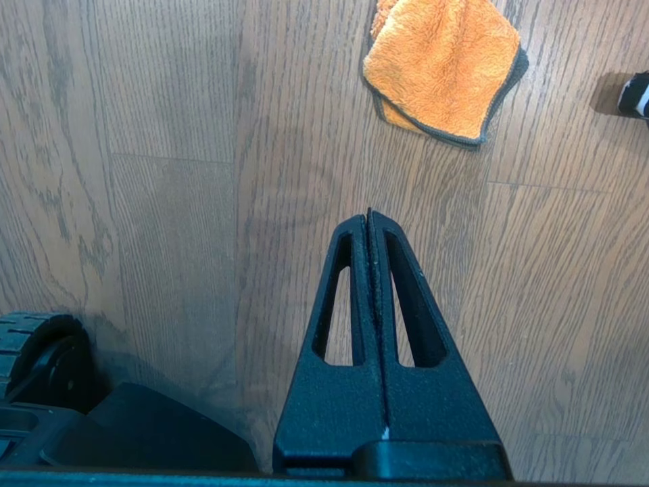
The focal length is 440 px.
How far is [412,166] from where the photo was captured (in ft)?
1.406

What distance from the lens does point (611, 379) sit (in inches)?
20.06

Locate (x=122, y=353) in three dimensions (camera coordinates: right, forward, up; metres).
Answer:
(-0.251, 0.537, -0.136)

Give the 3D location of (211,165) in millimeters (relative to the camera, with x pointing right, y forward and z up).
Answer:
(-116, 444, 79)

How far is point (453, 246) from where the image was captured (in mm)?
456

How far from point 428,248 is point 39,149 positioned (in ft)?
1.370

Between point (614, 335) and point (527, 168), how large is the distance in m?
0.232

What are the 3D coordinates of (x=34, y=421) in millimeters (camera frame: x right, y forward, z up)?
(-229, 342, -141)

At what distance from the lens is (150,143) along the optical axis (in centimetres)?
44.1

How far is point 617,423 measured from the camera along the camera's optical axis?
0.533m

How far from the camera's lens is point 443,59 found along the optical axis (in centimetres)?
35.7

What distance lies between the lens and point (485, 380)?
0.517m

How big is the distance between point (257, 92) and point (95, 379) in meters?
0.414

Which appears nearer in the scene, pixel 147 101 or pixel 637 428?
pixel 147 101

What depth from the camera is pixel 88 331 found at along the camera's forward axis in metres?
0.528

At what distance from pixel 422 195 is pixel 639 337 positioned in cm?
31.0

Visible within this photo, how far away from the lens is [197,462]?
0.444 meters

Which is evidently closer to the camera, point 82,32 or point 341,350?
point 82,32

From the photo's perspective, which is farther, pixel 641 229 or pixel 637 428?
pixel 637 428

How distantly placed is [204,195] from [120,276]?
0.479 ft

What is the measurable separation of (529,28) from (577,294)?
281mm
